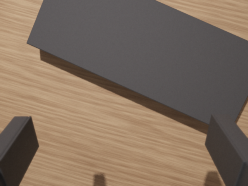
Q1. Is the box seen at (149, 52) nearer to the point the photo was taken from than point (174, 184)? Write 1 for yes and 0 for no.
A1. 1

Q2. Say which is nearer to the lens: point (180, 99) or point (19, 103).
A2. point (180, 99)

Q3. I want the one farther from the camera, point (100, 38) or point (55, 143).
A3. point (55, 143)

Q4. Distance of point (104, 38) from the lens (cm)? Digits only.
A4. 20

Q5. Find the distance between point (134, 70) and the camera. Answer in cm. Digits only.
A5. 20

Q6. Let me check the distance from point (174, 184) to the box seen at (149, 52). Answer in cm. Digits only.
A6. 15

